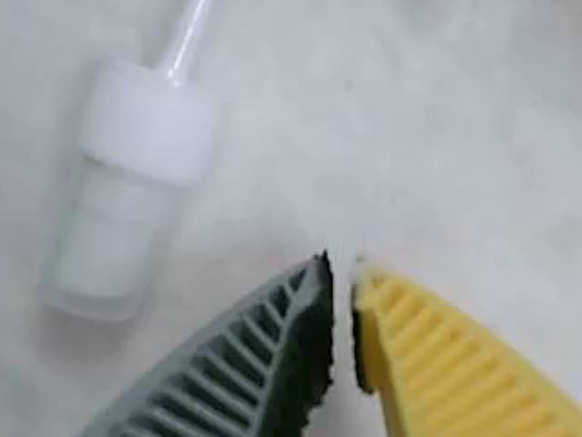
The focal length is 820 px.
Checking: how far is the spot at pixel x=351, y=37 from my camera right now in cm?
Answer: 14.7 cm
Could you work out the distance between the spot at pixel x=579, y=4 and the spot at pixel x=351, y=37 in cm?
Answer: 4.1 cm
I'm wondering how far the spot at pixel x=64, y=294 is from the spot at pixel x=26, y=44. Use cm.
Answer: 4.8 cm
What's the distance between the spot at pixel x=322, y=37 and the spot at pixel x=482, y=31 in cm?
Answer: 2.9 cm
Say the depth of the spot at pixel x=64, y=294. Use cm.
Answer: 15.2 cm
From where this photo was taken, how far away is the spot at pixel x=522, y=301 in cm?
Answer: 13.6 cm
